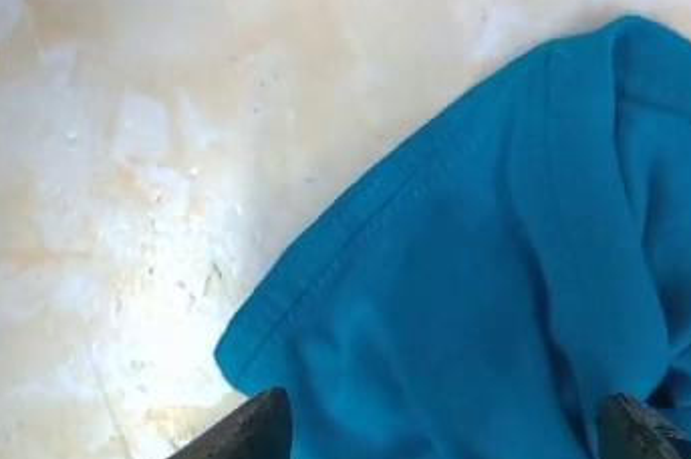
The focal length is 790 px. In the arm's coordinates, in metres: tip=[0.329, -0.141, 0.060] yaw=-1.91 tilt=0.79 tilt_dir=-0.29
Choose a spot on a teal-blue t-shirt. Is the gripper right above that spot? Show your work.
Teal-blue t-shirt: at (643, 216)
Where the gripper would land: (455, 386)
Offset right in the image ≈ 0.041 m
Offset up in the image ≈ 0.038 m
Image right, in the arm's axes = (cos(yaw), sin(yaw)) = (cos(-1.91), sin(-1.91)) = (-0.333, -0.943)
Image up, in the arm's axes = (-sin(yaw), cos(yaw)) = (0.943, -0.333)
Move = offset right * image right + offset up * image up = 0.041 * (-0.333, -0.943) + 0.038 * (0.943, -0.333) = (0.022, -0.051) m
Goal = tip + move = (0.329, -0.141) + (0.022, -0.051) = (0.351, -0.192) m
Length of the move = sqrt(0.022^2 + (-0.051)^2) = 0.056 m
Lined up (within 0.02 m)? 0.056 >= 0.02, so no
